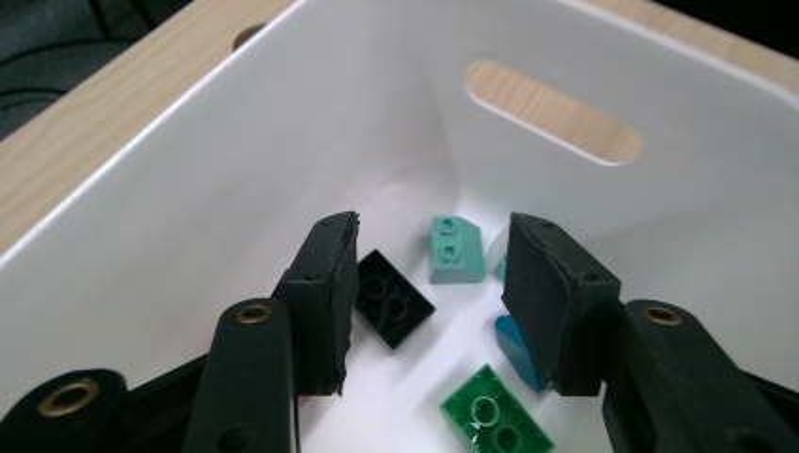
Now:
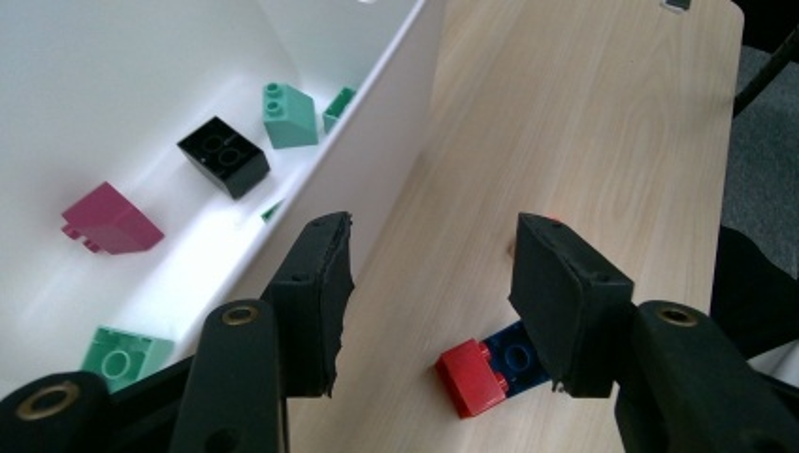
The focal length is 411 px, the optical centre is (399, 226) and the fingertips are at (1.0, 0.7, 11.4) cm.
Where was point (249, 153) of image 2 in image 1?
[419, 310]
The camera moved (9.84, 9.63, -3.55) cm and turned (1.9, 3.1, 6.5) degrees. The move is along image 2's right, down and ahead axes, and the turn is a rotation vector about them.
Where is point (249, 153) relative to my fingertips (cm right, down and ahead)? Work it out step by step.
Same point in image 1: (419, 310)
Lens distortion: small
Corrected for the turn = (419, 310) rotated by (-1.9, -3.1, -6.5) degrees = (407, 323)
Parallax in y = 323 - 153 = 170 px
Pixels from centre = 323 - 226 = 97 px
Depth = (focal length × move down - pixels from centre × move ahead) / parallax = (411 × 9.63 - 97 × (-3.55)) / 170 = (3957.93 - (-344.35)) / 170 = 4302.28 / 170 = 25.3 cm
Right of the camera = (x - centre x) × depth / focal length = (249 - 399) × 25.3 / 411 = -9.2 cm
Down from the camera = (y - centre y) × depth / focal length = (153 - 226) × 25.3 / 411 = -4.5 cm
Offset = (right, down, depth) - fingertips = (-9.2, -4.5, 25.3) - (1.0, 0.7, 11.4) = (-10.2, -5.2, 13.9) cm
Would the fingertips close on that exact spot? no
